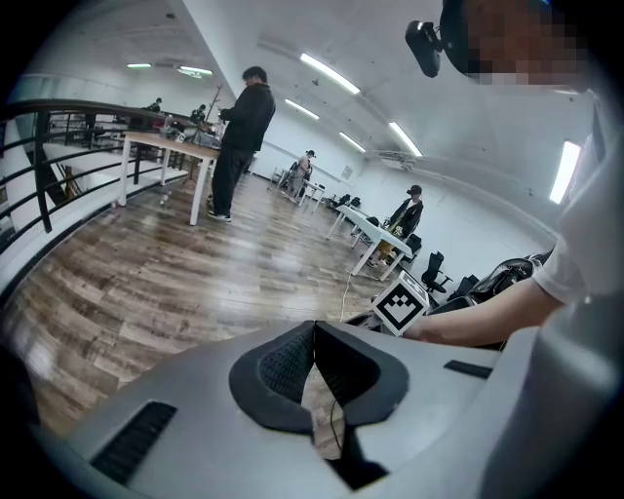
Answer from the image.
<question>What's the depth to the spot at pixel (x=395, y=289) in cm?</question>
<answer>Its depth is about 20 centimeters.</answer>
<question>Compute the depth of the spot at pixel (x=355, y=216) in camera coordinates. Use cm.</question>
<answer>The spot at pixel (x=355, y=216) sits about 235 centimeters away.</answer>
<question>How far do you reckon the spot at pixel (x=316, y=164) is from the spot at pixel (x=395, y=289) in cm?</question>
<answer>Around 675 centimeters.</answer>
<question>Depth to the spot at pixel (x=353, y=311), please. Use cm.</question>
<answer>Around 142 centimeters.</answer>
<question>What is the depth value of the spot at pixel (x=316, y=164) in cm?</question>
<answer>I'd say 587 centimeters.</answer>
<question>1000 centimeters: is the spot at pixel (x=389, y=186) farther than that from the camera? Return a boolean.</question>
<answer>False</answer>
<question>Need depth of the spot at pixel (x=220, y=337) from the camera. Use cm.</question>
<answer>66 centimeters, roughly.</answer>
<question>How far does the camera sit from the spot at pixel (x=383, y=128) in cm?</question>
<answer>Close to 358 centimeters.</answer>
